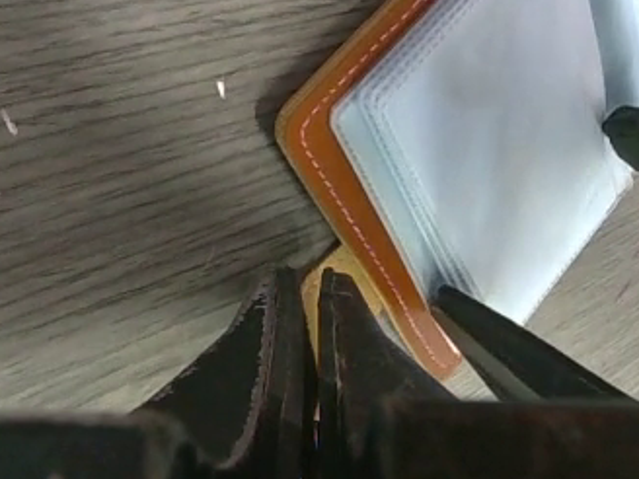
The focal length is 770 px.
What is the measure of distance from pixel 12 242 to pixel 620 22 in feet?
0.456

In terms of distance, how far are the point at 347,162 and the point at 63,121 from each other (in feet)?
0.174

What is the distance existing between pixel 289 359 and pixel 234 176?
0.046 m

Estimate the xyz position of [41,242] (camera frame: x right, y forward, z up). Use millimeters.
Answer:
(-43, 118, 0)

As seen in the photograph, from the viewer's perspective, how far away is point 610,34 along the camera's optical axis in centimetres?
17.5

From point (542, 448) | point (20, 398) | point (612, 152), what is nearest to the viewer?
point (542, 448)

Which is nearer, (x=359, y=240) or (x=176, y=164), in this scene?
(x=176, y=164)

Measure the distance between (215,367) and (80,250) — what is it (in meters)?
0.040

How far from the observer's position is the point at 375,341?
0.344 ft

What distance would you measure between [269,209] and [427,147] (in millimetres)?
33

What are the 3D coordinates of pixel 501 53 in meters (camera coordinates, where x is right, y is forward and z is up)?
(0.037, 0.153, 0.038)

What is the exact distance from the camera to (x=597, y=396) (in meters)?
0.143

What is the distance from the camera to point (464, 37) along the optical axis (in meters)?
0.144

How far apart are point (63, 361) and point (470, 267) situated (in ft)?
0.294

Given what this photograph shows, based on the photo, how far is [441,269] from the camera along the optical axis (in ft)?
0.555

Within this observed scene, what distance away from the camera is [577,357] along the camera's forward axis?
0.839 feet

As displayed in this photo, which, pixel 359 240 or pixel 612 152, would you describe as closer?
pixel 359 240

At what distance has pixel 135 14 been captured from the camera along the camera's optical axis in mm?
111

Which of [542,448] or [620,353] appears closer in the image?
[542,448]

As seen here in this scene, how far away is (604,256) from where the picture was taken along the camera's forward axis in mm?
238

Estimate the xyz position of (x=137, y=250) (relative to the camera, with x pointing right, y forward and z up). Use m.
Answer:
(-0.031, 0.130, -0.002)

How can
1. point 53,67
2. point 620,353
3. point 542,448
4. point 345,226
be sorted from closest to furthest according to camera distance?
point 542,448, point 53,67, point 345,226, point 620,353

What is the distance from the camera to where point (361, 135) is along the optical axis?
0.138 meters
